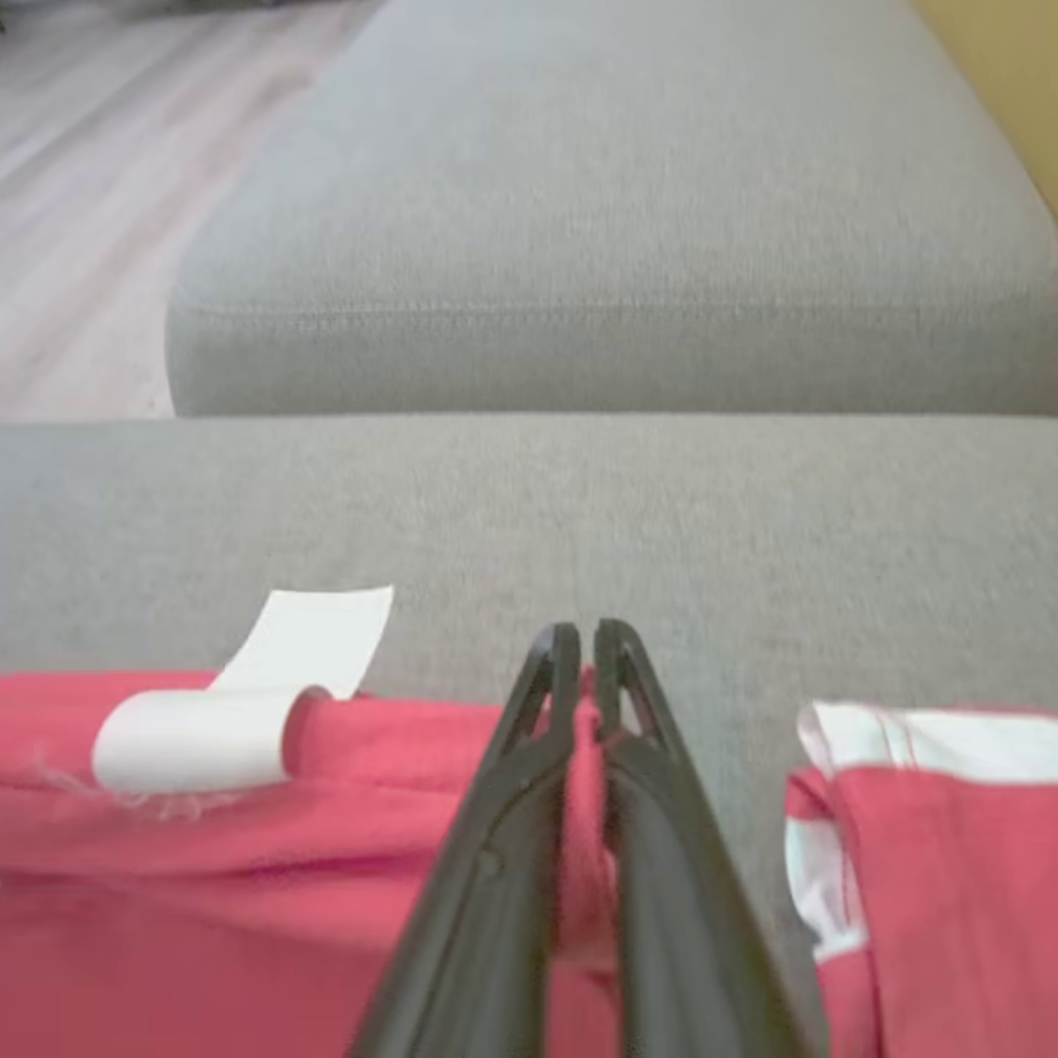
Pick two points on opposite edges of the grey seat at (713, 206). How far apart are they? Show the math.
True size ≈ 49.9 cm
Opposite edges: (220, 208), (1045, 206)
Apparent size = √((1045 − 220)² + (208 − 206)²) = 825 px
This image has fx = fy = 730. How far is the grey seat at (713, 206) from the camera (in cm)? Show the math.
Depth = focal length × true size ÷ apparent size = 730 × 49.9 ÷ 825 = 44.2 cm
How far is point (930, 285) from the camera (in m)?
0.377
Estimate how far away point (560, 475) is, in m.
0.259
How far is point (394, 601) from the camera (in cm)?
21.9
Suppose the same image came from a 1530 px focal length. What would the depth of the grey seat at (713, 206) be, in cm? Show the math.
Depth = focal length × true size ÷ apparent size = 1530 × 49.9 ÷ 825 = 92.5 cm
